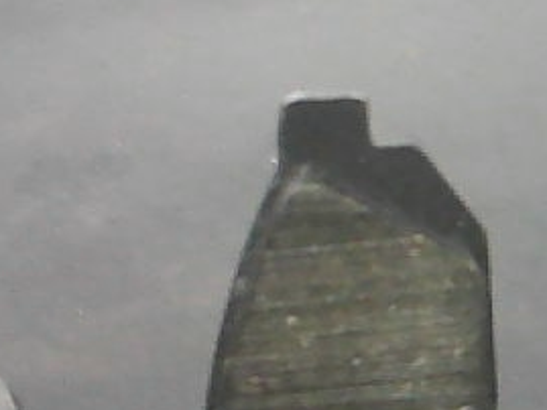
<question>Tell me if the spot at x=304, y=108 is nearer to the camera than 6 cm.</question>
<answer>no</answer>
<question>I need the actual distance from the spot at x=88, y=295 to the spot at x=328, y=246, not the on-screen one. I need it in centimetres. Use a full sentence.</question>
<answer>The direct distance between the spot at x=88, y=295 and the spot at x=328, y=246 works out to 42.1 cm.</answer>
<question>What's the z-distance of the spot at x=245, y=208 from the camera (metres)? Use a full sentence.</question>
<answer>From the viewpoint of this photo, the spot at x=245, y=208 is 0.590 m away.</answer>
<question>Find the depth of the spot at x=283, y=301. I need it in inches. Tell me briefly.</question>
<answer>The depth of the spot at x=283, y=301 is 4.8 in.</answer>
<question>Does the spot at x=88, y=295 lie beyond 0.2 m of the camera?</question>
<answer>yes</answer>
